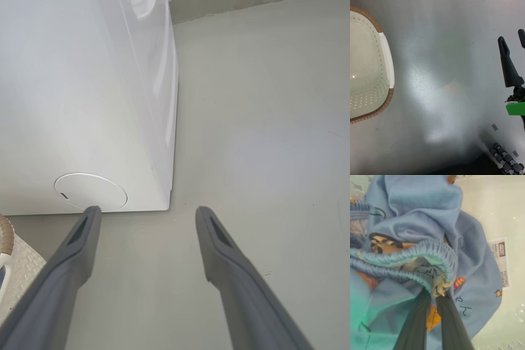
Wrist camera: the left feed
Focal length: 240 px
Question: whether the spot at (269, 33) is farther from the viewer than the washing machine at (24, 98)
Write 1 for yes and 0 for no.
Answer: 1

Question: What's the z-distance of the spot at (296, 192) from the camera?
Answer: Maybe 36.5 centimetres.

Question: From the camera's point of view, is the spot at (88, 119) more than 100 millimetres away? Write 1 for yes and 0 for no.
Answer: 1

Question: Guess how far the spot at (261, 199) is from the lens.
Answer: Somewhere near 36.6 centimetres.

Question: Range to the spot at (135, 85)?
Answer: Roughly 21.0 centimetres from the viewpoint.

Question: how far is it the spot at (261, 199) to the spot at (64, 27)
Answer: The distance is about 32.5 centimetres.

